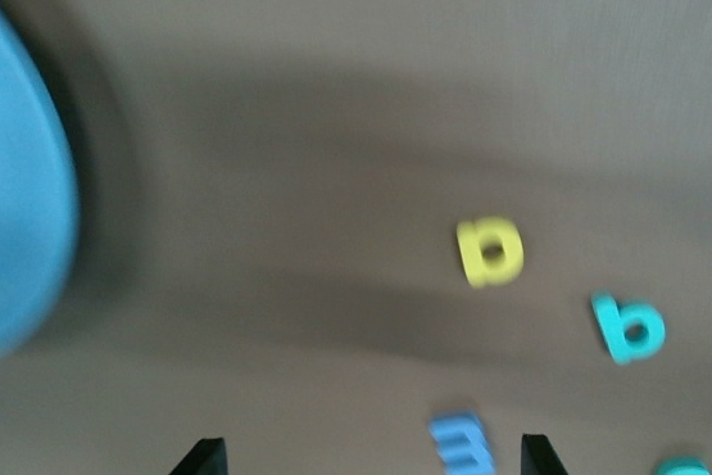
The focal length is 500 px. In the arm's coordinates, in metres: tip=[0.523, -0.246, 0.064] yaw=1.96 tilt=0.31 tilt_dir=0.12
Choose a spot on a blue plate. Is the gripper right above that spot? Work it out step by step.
Blue plate: at (35, 175)
Going straight down, the gripper lands at: (398, 334)
Error right in the picture ≈ -0.150 m
Error up in the picture ≈ 0.077 m
Picture right, in the arm's axes = (cos(yaw), sin(yaw)) = (cos(1.96), sin(1.96)) = (-0.379, 0.925)
Picture up, in the arm's axes = (-sin(yaw), cos(yaw)) = (-0.925, -0.379)
Move = error right * picture right + error up * picture up = -0.150 * (-0.379, 0.925) + 0.077 * (-0.925, -0.379) = (-0.014, -0.168) m
New position = tip + move = (0.523, -0.246) + (-0.014, -0.168) = (0.509, -0.414) m
Distance to move = sqrt((-0.014)^2 + (-0.168)^2) = 0.169 m
Lined up (within 0.02 m)? 0.169 >= 0.02, so no
